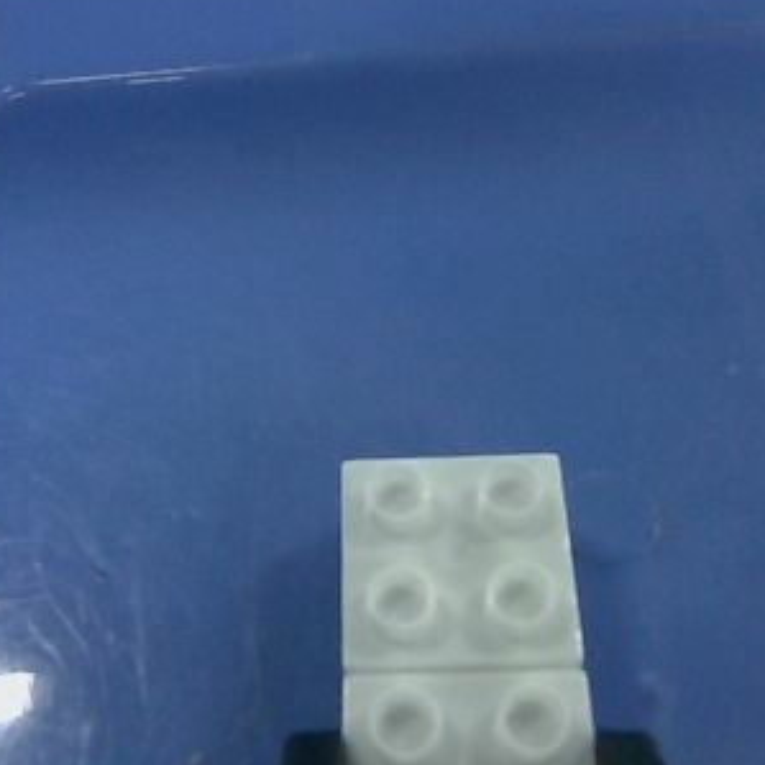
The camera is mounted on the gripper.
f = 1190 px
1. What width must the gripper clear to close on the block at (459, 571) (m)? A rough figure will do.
Edge to edge, the block at (459, 571) spans 0.03 m.
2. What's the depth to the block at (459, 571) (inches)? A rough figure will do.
The block at (459, 571) sits 6 in from the camera.
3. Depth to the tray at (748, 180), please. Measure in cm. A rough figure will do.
The range from the camera to the tray at (748, 180) is 23 cm.
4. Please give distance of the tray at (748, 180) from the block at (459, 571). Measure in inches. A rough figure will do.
The estimated distance from the block at (459, 571) to the tray at (748, 180) is 4 in.
